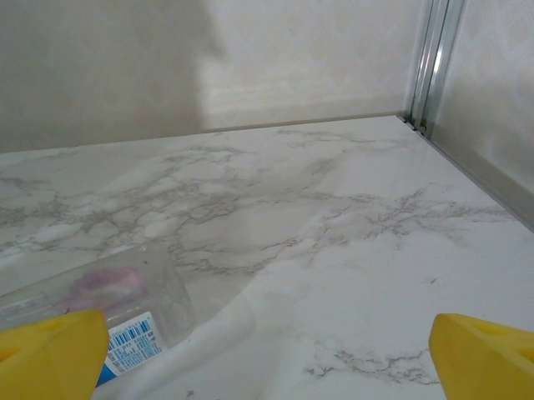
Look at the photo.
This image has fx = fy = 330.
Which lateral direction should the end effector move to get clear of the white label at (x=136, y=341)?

Right.

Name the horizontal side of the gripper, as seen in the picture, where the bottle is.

Left.

